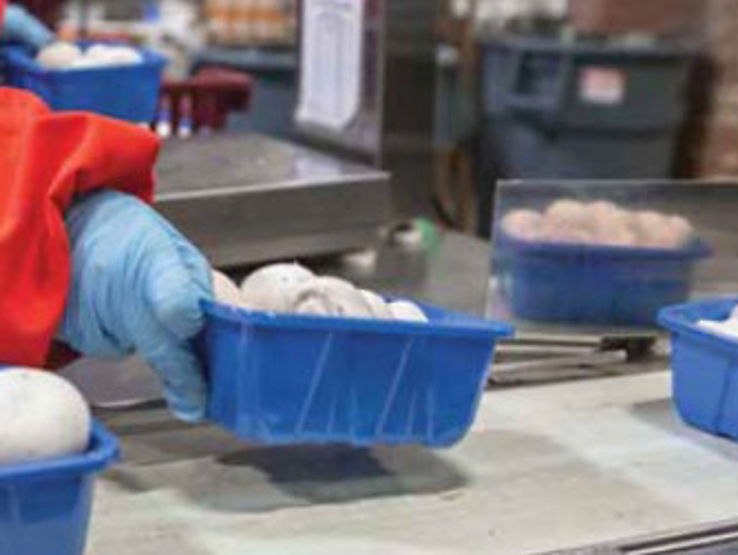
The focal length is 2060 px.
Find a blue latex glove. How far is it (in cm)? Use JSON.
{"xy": [138, 292], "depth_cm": 109.4}
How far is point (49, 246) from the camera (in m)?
1.098
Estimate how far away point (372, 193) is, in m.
1.490
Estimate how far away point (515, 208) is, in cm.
128.3
